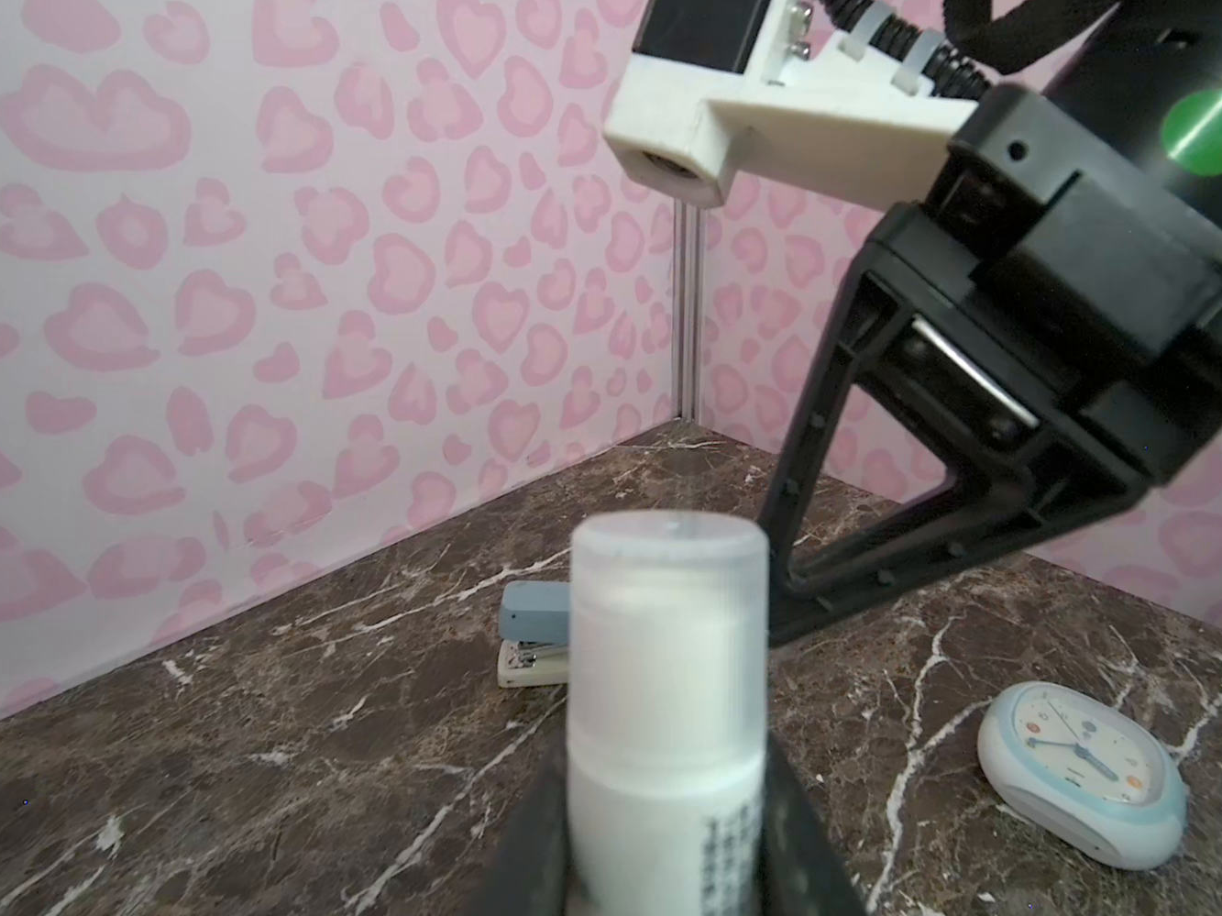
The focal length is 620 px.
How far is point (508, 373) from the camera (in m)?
0.720
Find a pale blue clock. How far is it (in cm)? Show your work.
Pixel: (1081, 773)
Endpoints: (1051, 831), (1121, 714)
Apparent span = √((1121 - 1051)² + (831 - 714)²) = 136 px
Real span ≈ 8.6 cm
Distance = focal length · real span / apparent span = 620 · 8.6 / 136 = 39.2 cm
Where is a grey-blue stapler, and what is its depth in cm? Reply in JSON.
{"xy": [533, 634], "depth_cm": 44.5}
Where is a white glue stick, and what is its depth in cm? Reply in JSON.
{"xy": [662, 725], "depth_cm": 6.9}
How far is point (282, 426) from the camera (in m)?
0.561
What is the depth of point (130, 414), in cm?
47.9
